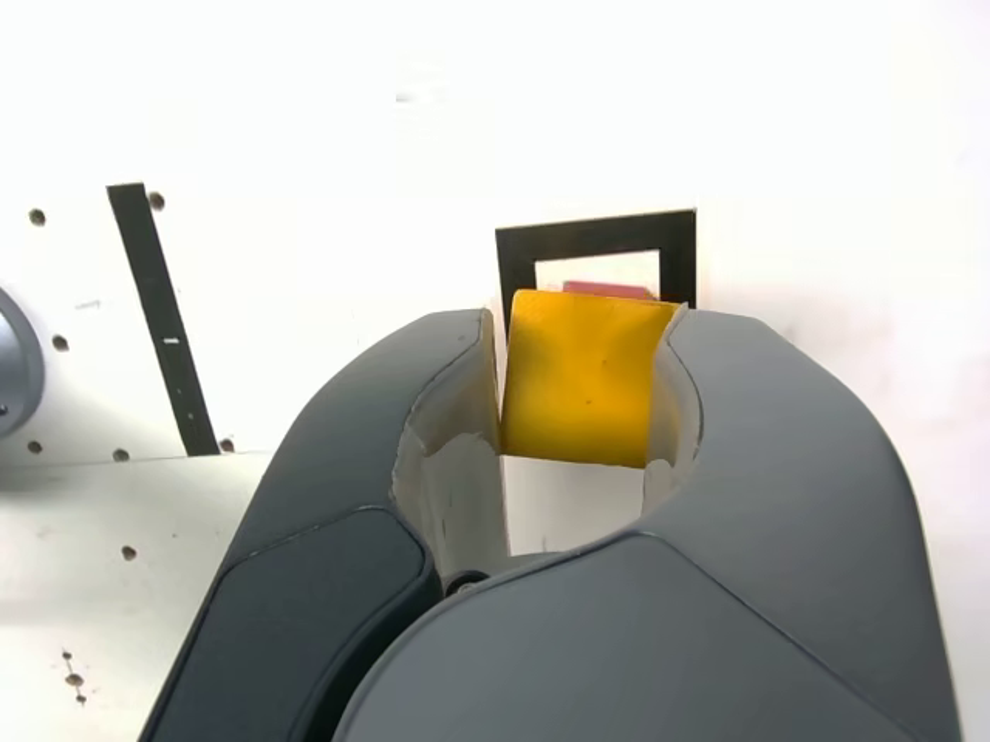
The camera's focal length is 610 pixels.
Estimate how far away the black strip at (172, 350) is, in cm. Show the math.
Real size: about 14.8 cm
Opposite edges: (124, 184), (203, 454)
Size in pixels = sqrt((203 - 124)^2 + (454 - 184)^2) = 281 px
Distance = focal length * real size / size in pixels = 610 * 14.8 / 281 = 32.1 cm
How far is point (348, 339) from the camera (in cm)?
31.7
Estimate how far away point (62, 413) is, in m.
0.339
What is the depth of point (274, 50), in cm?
27.5
